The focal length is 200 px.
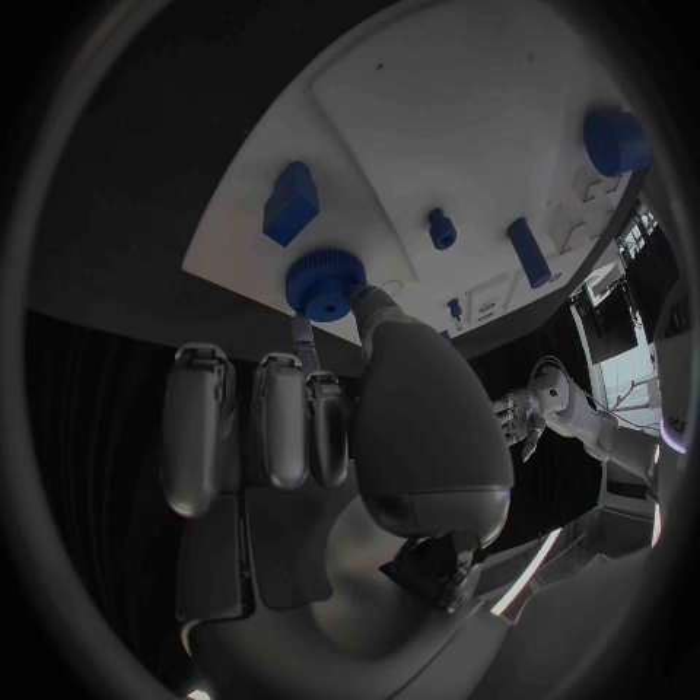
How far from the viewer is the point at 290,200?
0.06 m

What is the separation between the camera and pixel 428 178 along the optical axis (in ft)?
0.23

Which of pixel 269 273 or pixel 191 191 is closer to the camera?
pixel 191 191

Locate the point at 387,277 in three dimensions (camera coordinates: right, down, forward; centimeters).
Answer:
(3.5, -4.7, 15.7)

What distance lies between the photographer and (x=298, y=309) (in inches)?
5.77

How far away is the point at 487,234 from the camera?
10.4cm

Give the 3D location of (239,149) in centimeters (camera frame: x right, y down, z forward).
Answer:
(-4.8, -7.2, 6.4)

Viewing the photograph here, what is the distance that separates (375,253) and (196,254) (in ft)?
0.39

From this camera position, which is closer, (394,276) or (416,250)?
(416,250)

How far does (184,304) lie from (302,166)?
0.450 feet

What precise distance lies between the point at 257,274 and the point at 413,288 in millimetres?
136

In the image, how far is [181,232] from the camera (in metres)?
0.08

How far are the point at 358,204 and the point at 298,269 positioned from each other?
48 mm

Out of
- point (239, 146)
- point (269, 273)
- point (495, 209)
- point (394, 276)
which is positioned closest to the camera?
point (239, 146)

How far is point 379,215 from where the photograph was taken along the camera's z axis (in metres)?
0.10

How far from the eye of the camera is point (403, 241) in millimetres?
105

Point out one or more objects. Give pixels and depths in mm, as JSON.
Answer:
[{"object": "blue block", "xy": [290, 201], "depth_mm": 62}]

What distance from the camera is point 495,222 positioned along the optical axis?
3.73 inches
